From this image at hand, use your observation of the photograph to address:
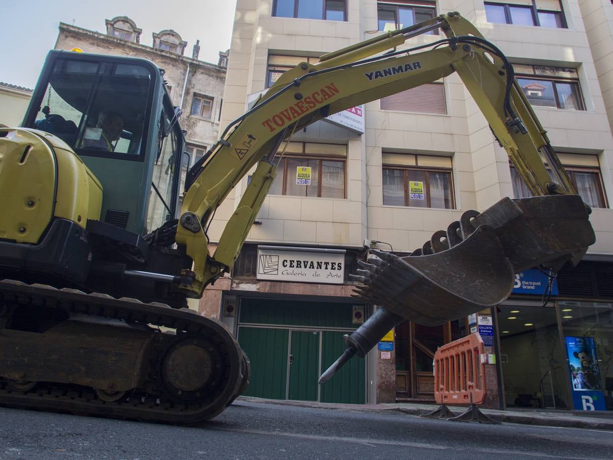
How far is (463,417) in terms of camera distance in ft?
20.1

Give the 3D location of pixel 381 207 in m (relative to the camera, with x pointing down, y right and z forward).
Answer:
(-0.63, 2.10, 11.73)

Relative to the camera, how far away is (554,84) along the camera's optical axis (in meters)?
13.2

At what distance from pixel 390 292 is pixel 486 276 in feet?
2.88

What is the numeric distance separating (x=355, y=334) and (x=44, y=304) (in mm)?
2583

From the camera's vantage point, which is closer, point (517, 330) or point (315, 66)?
point (315, 66)

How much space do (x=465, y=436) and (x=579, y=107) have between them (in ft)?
42.3

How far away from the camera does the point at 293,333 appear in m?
11.1

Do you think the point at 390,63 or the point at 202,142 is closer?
the point at 390,63

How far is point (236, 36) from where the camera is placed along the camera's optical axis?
535 inches

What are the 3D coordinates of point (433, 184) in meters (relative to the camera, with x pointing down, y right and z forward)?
(-1.33, 3.73, 12.41)

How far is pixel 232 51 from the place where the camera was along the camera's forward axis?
43.7 feet

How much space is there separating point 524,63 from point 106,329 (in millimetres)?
14498

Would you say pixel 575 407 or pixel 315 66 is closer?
pixel 315 66

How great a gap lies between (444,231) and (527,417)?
4.86 metres

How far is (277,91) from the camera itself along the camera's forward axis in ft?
15.3

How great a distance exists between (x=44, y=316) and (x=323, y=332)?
28.2 feet

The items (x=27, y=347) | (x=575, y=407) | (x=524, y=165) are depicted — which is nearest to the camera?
(x=27, y=347)

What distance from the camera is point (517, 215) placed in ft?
12.1

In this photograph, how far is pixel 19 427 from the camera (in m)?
2.24

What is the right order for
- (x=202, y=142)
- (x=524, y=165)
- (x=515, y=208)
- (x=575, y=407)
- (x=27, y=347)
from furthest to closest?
(x=202, y=142), (x=575, y=407), (x=524, y=165), (x=515, y=208), (x=27, y=347)

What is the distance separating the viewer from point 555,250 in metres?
3.72

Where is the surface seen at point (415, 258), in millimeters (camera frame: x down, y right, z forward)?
(250, 945, 3656)
